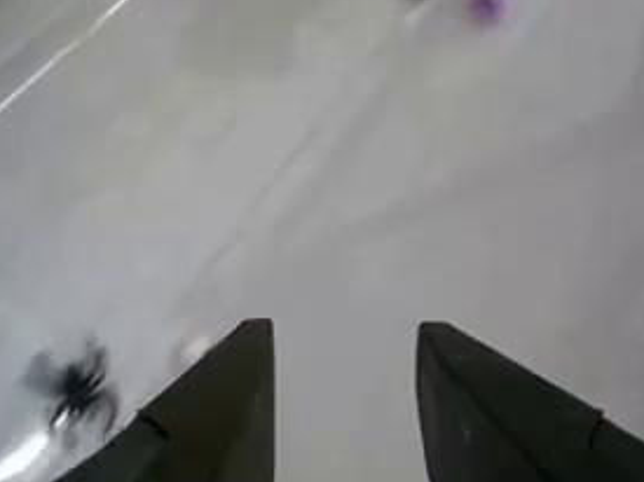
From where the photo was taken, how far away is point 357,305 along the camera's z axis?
1.048 feet

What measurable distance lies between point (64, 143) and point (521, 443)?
0.225 m

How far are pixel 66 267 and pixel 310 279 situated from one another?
0.324 feet

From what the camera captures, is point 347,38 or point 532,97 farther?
point 532,97

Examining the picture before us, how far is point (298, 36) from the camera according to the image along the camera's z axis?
1.097ft

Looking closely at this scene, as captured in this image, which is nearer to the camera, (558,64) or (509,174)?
(509,174)

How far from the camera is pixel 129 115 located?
0.913 ft

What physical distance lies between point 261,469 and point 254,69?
0.253m

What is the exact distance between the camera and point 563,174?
0.421 m

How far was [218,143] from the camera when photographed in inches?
11.74

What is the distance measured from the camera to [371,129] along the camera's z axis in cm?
34.7

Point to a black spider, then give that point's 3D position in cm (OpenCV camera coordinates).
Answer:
(78, 387), at (-8.0, 4.8, 24.5)

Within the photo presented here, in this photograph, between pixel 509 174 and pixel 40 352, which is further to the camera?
pixel 509 174

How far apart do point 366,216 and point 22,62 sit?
154 millimetres

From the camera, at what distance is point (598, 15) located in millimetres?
481

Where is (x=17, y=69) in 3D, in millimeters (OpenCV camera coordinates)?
(-106, -60, 258)

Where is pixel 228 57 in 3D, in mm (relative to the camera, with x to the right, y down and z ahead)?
(-39, -76, 310)

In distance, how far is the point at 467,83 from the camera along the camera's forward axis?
1.287ft
